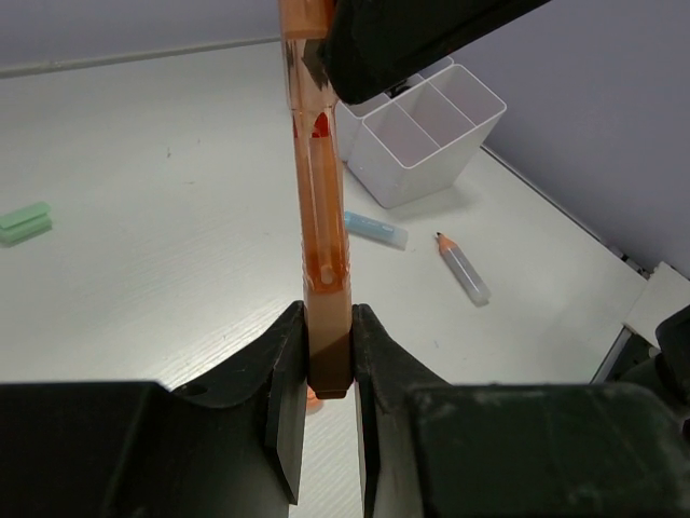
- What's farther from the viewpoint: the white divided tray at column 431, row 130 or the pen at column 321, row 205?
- The white divided tray.
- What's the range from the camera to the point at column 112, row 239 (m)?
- 0.397 meters.
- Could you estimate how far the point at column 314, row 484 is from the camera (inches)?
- 12.4 inches.
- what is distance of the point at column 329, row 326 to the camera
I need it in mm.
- 114 millimeters.
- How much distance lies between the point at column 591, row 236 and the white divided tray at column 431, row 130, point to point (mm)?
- 305 millimeters.
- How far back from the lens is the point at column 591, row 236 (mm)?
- 637 millimeters.
